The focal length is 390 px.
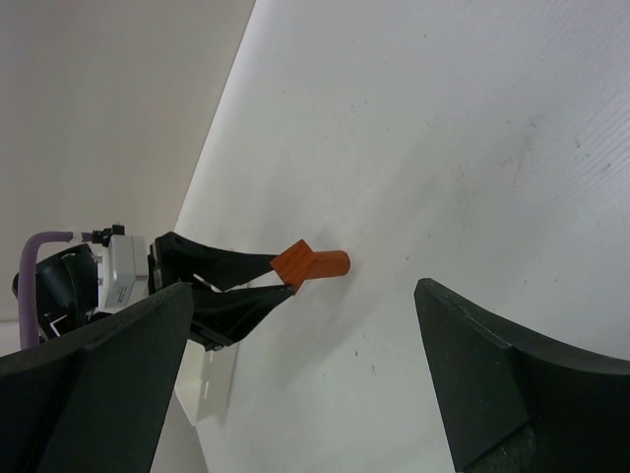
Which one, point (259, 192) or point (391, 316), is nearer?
point (391, 316)

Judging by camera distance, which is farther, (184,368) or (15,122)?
(184,368)

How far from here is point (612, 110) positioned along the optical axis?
24.5cm

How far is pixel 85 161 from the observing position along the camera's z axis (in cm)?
63.5

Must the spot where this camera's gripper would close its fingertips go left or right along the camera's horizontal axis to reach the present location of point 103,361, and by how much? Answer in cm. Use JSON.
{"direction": "left", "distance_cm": 4.3}

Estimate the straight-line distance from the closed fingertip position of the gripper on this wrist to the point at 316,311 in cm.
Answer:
34.0

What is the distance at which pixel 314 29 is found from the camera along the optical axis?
1.533 feet

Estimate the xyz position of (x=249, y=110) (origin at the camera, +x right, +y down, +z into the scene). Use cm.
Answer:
(-10.2, -19.5, 59.0)

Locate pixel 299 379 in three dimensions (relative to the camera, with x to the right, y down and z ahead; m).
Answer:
(-0.023, 0.186, 0.514)

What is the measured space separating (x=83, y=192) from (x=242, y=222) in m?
0.305

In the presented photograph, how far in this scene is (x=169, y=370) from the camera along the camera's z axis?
126mm

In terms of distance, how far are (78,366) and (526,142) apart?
12.08 inches

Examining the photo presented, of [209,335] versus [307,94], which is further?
[307,94]

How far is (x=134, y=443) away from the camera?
0.102 meters

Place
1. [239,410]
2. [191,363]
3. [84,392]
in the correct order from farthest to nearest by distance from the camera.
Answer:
[191,363] → [239,410] → [84,392]

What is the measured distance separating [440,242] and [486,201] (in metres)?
0.055

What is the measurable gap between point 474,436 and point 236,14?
61.8 centimetres

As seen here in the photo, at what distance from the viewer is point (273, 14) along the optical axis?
531mm

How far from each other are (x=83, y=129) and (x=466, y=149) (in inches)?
22.13

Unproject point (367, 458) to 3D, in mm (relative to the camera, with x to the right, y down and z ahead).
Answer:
(55, 239, 421)

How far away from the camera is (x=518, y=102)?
289 mm

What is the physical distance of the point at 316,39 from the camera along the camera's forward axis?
1.525ft

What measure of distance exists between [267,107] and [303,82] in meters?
0.085

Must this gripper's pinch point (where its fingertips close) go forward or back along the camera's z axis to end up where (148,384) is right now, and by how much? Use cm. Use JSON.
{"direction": "back", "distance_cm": 3.9}

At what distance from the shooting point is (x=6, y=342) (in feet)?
2.679

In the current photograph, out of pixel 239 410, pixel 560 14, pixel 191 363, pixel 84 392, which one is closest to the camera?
pixel 84 392

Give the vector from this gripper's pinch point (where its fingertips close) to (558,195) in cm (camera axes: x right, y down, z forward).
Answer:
(17.5, -5.0, 12.1)
